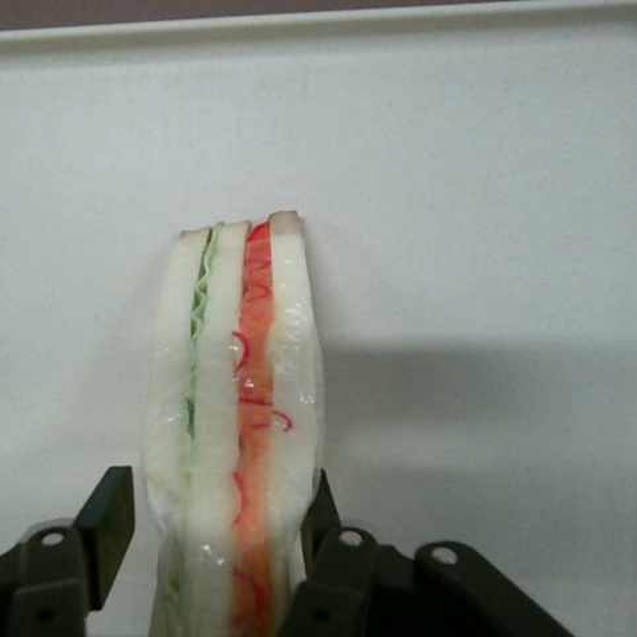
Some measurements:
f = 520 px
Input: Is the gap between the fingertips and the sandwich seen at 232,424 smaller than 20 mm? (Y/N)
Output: N
